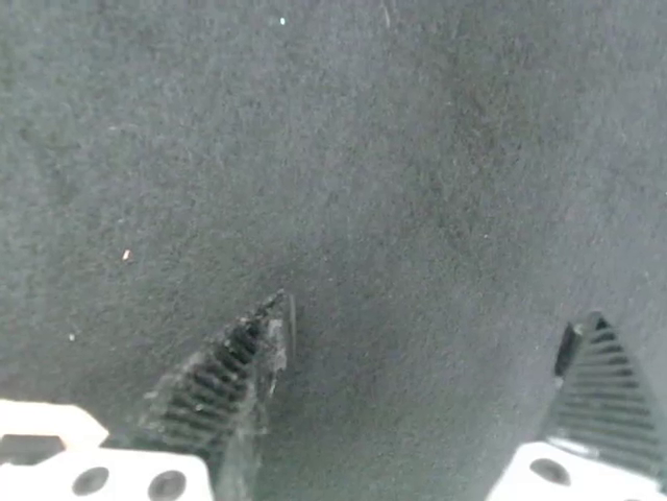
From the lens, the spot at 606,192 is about 161 mm away.
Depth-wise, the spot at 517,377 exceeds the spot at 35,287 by 61 mm.
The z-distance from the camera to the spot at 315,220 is 130 mm.
